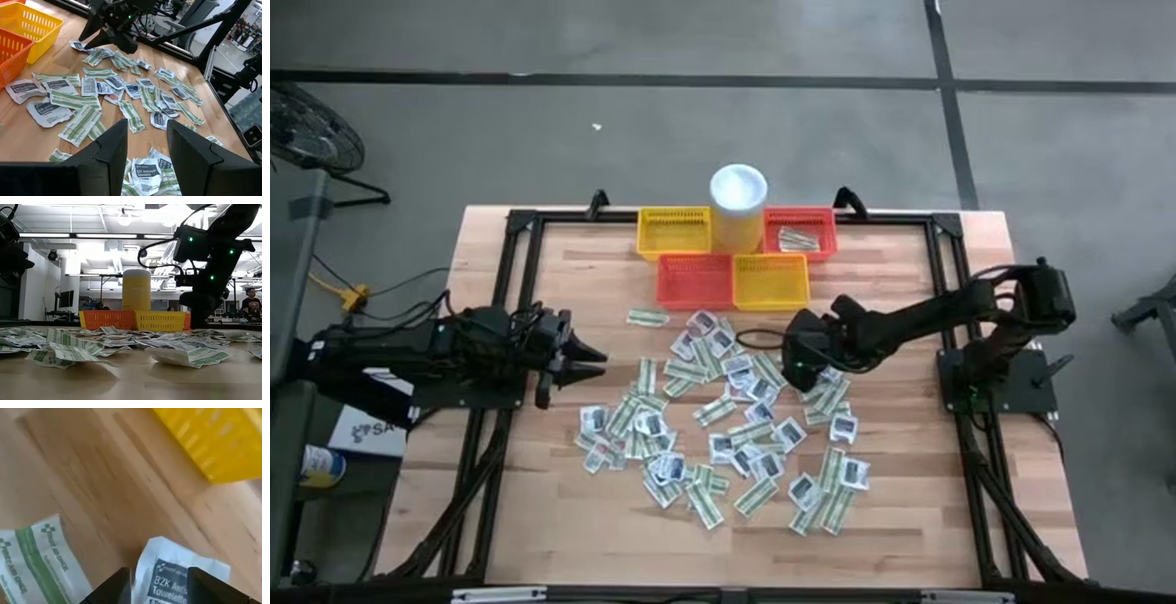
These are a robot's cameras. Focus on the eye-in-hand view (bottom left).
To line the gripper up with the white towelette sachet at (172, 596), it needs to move 6 mm to the right.
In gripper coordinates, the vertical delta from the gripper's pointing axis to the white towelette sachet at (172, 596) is 16 mm down.
